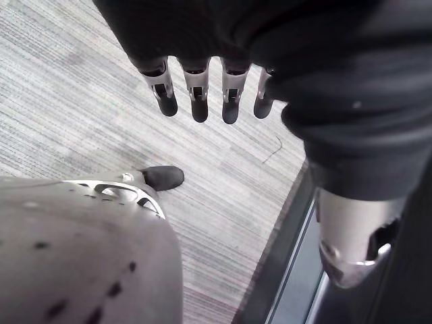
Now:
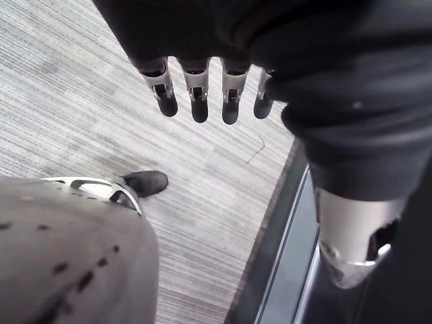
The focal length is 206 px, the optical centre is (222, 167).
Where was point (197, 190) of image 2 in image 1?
[212, 188]
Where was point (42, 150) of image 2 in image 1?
[65, 140]
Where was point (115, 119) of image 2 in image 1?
[135, 112]
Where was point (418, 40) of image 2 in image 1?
on the gripper
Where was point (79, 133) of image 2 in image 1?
[101, 126]
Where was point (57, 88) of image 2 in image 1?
[82, 80]
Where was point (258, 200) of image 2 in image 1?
[272, 201]
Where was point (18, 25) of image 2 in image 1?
[47, 16]
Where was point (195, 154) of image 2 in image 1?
[212, 152]
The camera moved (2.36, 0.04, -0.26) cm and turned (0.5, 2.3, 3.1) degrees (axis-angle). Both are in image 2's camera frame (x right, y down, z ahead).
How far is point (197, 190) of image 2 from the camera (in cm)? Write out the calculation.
Match in image 1: (212, 188)
Lens distortion: small
With the camera's turn undone = (212, 188) rotated by (-0.5, -2.3, -3.1) degrees = (205, 191)
Disparity in x = 205 - 197 = 8 px, too small to triangulate
Estimated depth ~ 60.3 cm
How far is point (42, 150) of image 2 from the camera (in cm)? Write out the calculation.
Match in image 1: (65, 140)
Lens distortion: small
With the camera's turn undone = (65, 140) rotated by (-0.5, -2.3, -3.1) degrees = (50, 150)
Disparity in x = 50 - 42 = 8 px, too small to triangulate
Estimated depth ~ 49.1 cm
